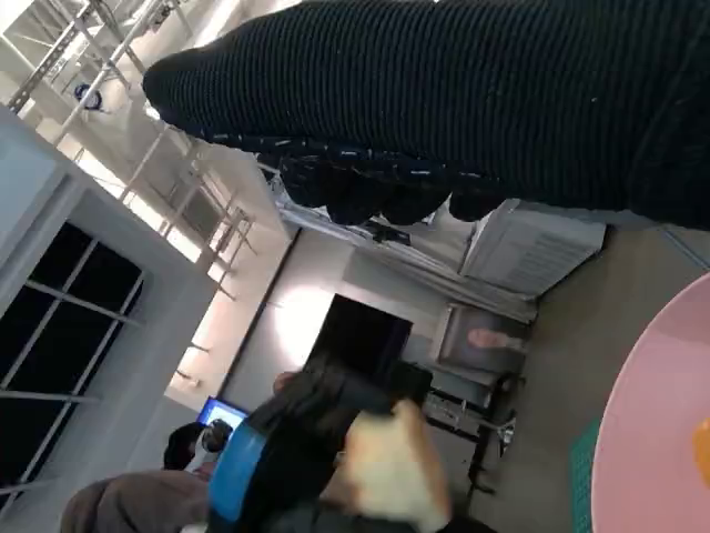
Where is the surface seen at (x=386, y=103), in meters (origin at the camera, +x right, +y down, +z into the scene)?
(0.006, -0.030, 0.084)

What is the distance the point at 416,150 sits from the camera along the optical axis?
0.278ft

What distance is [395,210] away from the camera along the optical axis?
140 millimetres

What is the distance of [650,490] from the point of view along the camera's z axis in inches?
10.29

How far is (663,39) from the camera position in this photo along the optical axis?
65 mm

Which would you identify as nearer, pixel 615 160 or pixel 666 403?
pixel 615 160

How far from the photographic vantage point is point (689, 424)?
275mm

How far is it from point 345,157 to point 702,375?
0.30m

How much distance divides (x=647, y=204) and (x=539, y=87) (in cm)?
2.6

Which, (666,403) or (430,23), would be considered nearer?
(430,23)

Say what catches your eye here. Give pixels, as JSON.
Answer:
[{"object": "roll", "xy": [394, 471]}]

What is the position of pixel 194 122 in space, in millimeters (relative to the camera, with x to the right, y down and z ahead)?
(-34, -30, 94)

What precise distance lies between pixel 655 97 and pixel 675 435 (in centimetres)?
28.9

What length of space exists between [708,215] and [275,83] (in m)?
0.08

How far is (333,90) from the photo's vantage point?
0.09m

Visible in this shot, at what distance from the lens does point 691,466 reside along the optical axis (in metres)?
0.27

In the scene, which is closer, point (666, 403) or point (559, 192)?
point (559, 192)

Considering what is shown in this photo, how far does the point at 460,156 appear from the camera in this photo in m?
0.08
